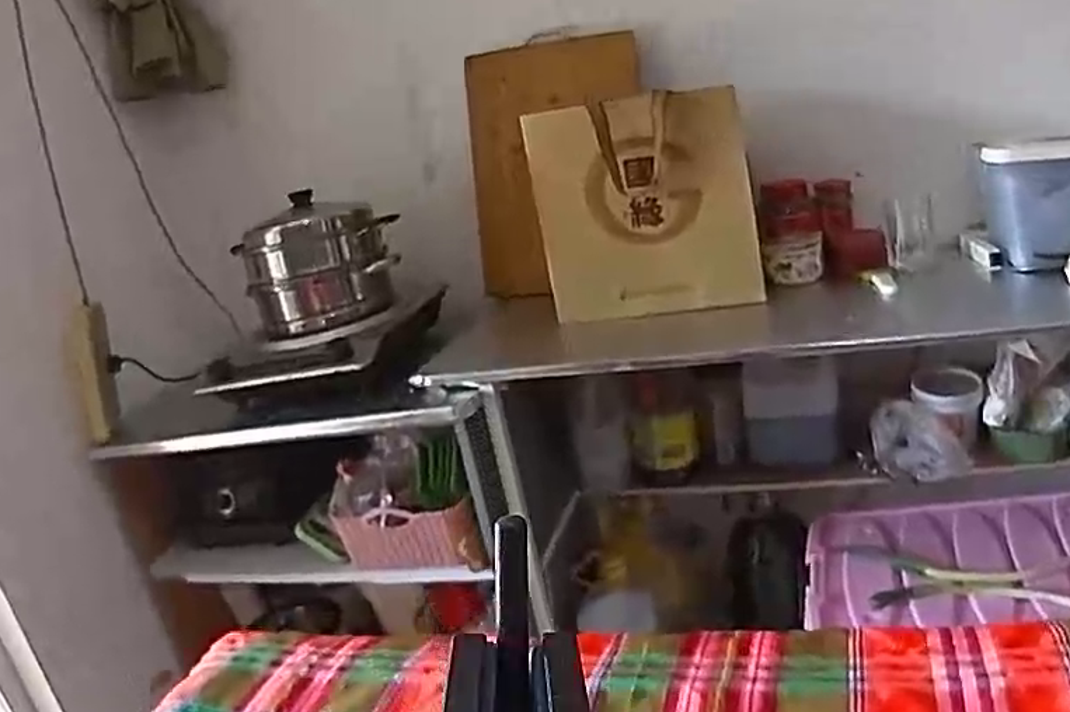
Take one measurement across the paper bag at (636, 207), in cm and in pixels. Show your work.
Physical span: about 30.5 cm
Edges: (541, 223), (751, 189)
Apparent span = sqrt((751 - 541)^2 + (223 - 189)^2) = 213 px
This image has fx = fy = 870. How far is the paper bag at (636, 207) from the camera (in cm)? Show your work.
Depth = focal length * physical span / apparent span = 870 * 30.5 / 213 = 124.6 cm
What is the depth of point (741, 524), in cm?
152.6
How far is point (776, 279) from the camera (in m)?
1.253
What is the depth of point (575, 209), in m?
1.201
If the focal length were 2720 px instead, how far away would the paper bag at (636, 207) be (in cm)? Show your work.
Depth = focal length * physical span / apparent span = 2720 * 30.5 / 213 = 389.5 cm
